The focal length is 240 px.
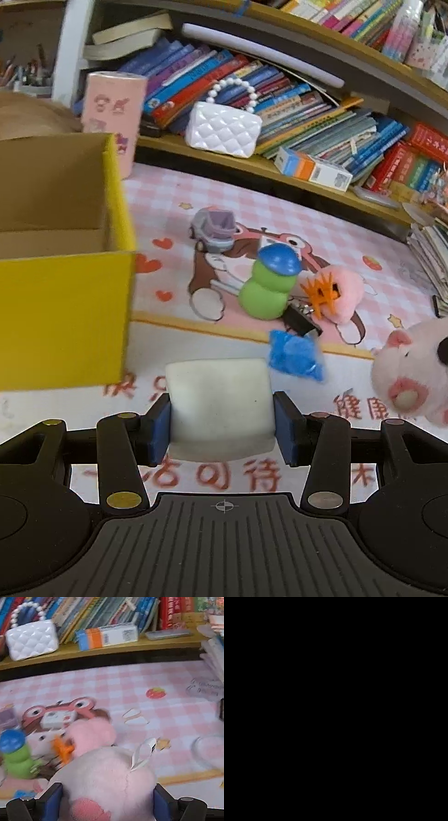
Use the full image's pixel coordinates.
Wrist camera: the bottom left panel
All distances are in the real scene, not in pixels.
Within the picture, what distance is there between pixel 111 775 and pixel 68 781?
2.4cm

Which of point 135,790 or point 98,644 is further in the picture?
point 98,644

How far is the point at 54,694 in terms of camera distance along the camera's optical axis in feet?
1.62

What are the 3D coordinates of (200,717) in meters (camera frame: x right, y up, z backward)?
(0.147, -0.012, -0.382)

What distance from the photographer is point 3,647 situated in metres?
0.61

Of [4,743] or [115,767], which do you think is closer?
[115,767]

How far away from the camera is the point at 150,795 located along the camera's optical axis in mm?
119

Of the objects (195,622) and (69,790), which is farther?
(195,622)

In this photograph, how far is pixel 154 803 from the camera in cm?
11.7

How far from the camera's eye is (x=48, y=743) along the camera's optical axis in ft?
1.21

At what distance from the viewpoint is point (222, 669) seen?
0.40m

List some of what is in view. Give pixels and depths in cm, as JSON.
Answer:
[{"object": "pink plush pig", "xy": [111, 793], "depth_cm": 11.3}]

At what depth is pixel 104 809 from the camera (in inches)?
4.29

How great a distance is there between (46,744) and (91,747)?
3.82 inches

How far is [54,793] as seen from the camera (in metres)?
0.11

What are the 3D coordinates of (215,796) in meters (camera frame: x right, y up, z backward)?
(0.127, -0.103, -0.257)

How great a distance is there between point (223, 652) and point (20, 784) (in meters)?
0.42

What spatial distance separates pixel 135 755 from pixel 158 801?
3.0 centimetres
